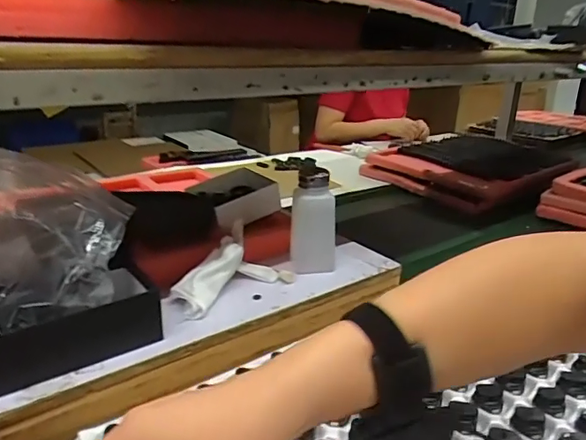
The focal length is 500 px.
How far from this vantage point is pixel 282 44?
0.532m

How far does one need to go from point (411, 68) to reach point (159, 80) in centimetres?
31.9

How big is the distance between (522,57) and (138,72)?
57.7 cm

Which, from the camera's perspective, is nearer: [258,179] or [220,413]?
[220,413]

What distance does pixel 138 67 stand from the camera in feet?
1.389

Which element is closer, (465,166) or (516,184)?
(516,184)

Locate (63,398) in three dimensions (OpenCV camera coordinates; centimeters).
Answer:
(-20.1, 15.6, 44.4)

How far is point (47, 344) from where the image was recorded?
0.453 metres

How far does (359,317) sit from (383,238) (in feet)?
2.704

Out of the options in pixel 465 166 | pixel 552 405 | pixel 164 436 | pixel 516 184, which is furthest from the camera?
pixel 465 166

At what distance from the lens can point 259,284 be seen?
0.626 m

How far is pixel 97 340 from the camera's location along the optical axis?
1.570ft

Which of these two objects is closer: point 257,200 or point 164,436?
point 164,436

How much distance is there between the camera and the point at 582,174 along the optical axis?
3.395 feet

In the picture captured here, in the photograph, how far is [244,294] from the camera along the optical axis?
60.4cm

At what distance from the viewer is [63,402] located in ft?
1.456

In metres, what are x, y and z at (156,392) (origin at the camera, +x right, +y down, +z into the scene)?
(-0.136, 0.172, 0.501)

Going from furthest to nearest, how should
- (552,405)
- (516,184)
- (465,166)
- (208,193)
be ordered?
(465,166), (516,184), (208,193), (552,405)

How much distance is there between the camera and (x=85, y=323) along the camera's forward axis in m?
0.471

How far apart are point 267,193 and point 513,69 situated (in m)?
0.409

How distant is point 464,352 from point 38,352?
0.365m

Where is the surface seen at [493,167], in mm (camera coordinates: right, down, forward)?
(529, -138, 1288)

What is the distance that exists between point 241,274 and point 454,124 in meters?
1.465
